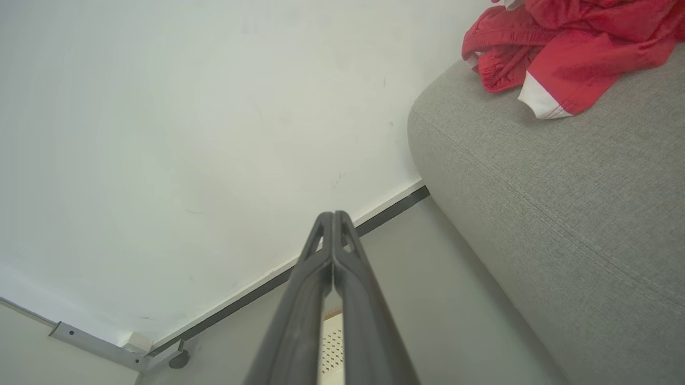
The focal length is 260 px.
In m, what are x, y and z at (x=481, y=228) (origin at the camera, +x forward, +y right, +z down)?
(0.311, 0.167, 0.044)

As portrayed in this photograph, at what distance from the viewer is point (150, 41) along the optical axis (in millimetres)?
477

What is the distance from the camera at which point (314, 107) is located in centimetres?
58.3

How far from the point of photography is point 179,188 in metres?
0.634

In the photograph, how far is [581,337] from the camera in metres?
0.194

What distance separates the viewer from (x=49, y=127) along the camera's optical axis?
0.521 m

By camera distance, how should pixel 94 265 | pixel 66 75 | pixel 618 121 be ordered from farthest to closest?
pixel 94 265 → pixel 66 75 → pixel 618 121

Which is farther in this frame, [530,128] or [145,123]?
[145,123]

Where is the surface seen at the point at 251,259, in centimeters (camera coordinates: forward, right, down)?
(78.1, -26.8, 20.2)

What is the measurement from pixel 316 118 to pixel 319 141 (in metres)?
0.054

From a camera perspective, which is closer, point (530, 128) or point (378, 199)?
point (530, 128)

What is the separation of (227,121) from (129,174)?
26.9cm

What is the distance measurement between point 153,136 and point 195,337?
28.94 inches

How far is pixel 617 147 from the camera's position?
0.617 ft

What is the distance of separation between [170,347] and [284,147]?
0.764m

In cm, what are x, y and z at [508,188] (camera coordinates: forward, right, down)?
(25.5, 16.4, -0.3)

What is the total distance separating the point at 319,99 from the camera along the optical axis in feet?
1.890

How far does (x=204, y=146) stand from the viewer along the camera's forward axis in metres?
0.592

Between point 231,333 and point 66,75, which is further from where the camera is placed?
point 231,333

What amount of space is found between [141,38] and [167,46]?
4.6 centimetres

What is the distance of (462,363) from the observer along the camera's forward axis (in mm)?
441

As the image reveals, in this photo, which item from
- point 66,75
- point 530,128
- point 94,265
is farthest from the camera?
point 94,265

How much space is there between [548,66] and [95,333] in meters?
1.296
